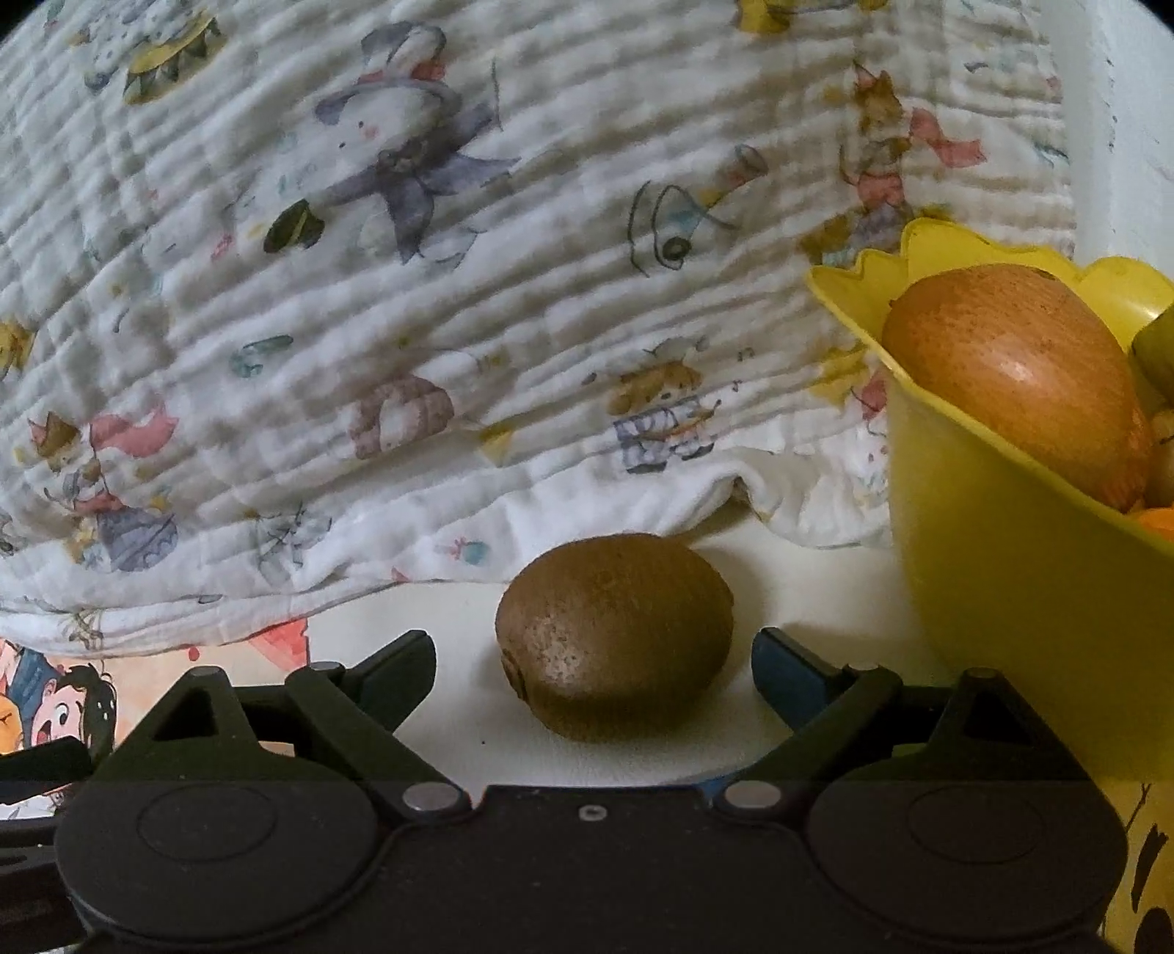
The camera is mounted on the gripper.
If a point cloud filter discards everything nearer than a cutoff distance, which of the reddish-orange apple or the brown kiwi could survive while the other is cut? Format: JSON
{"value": "the brown kiwi"}

Going sideways from the right border of the picture to the reddish-orange apple, would the path cross the brown kiwi's horizontal position? Format: JSON
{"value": "no"}

If the wrist camera were rolled a full turn about its viewing axis before the shot, which side of the reddish-orange apple would the brown kiwi appear on, left or right? Format: JSON
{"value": "left"}

With two side-by-side cameras at this spot, which would have the bigger pixel offset between views: the brown kiwi or the reddish-orange apple? Format: JSON
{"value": "the reddish-orange apple"}

